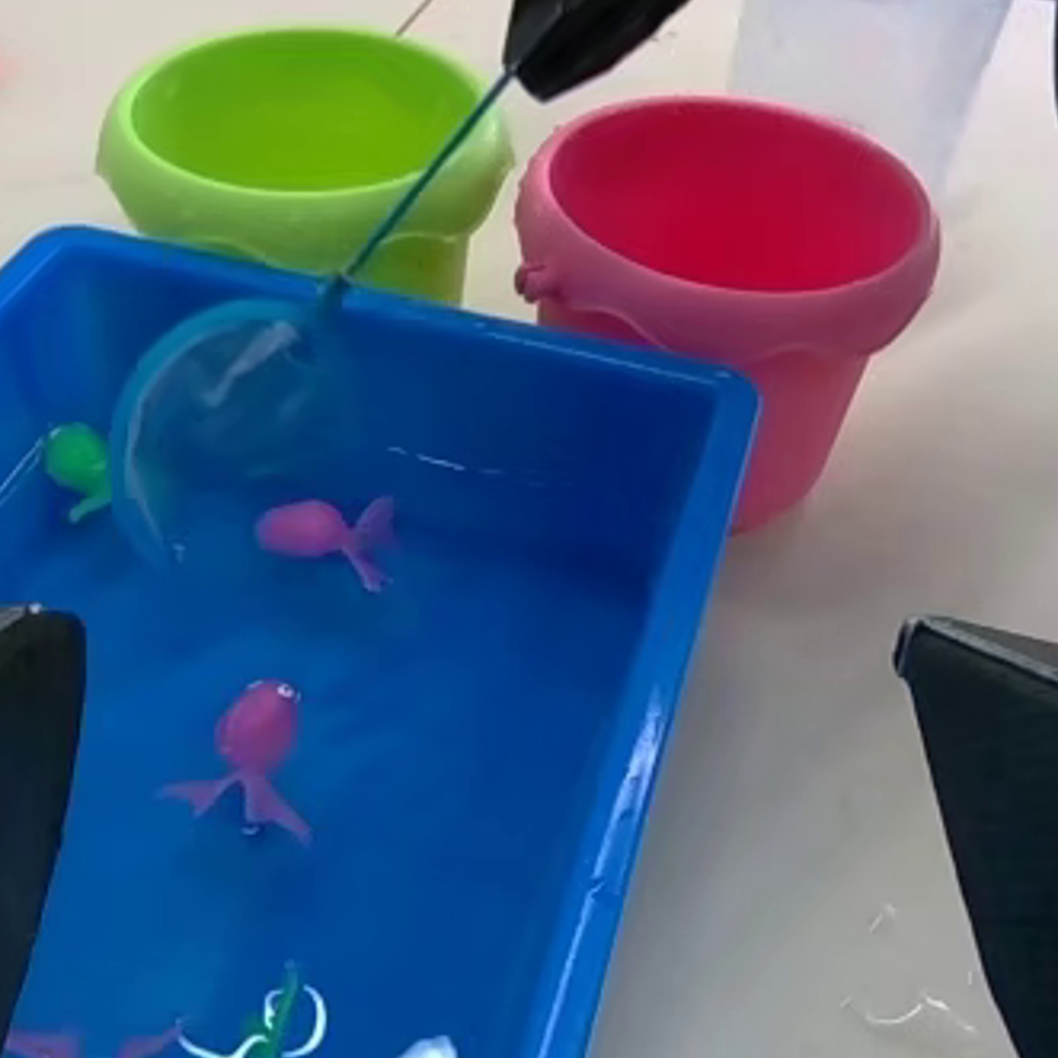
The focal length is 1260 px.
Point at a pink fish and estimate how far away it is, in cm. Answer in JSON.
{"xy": [302, 529], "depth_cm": 33.1}
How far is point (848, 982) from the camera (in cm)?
27.1
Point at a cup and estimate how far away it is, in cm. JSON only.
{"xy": [225, 110], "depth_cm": 40.4}
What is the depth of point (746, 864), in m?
0.29
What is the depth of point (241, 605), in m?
0.32
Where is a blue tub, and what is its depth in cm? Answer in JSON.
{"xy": [417, 934], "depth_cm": 25.9}
